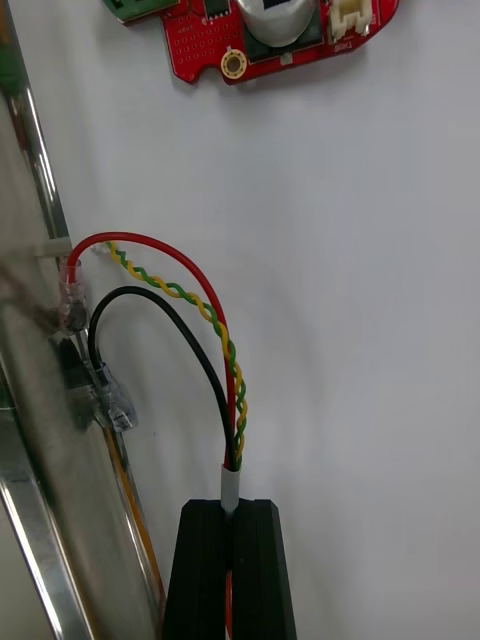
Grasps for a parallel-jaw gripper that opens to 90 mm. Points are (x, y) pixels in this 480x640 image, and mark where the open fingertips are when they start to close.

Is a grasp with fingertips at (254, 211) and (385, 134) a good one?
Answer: No

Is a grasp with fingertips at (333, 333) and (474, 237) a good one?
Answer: No

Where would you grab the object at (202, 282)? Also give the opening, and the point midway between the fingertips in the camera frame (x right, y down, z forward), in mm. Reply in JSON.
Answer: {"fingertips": [[147, 348], [262, 286]], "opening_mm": 37, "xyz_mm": [-8, 0, 109]}

